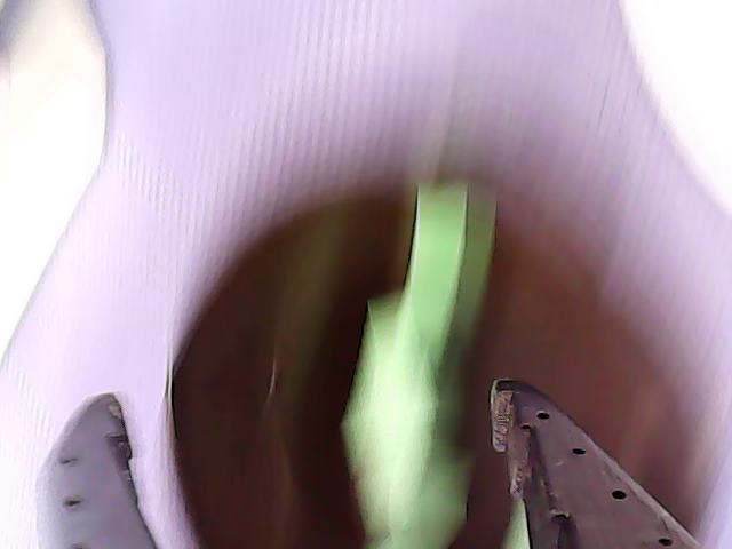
- lens-to-point at (496, 124) distance: 9.5 inches
- the point at (466, 113) depth from viewpoint: 9.7 inches
- line length the point at (701, 237) to the point at (511, 130): 3.4 inches
- range to the point at (687, 192): 8.6 inches
